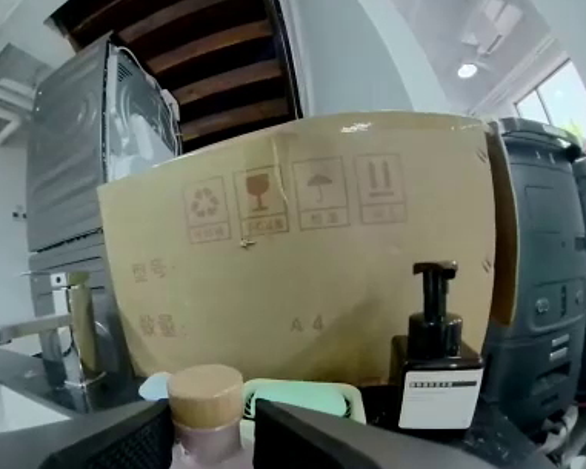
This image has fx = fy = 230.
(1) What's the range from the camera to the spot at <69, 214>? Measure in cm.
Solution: 52.7 centimeters.
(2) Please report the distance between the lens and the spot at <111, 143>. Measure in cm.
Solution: It's about 58.8 centimeters away.
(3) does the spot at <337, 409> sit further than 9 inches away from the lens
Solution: no
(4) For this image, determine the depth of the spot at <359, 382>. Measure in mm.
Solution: I'd say 249 millimeters.
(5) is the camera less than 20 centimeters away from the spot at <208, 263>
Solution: no
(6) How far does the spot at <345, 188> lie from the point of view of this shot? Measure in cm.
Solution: I'd estimate 24.4 centimeters.
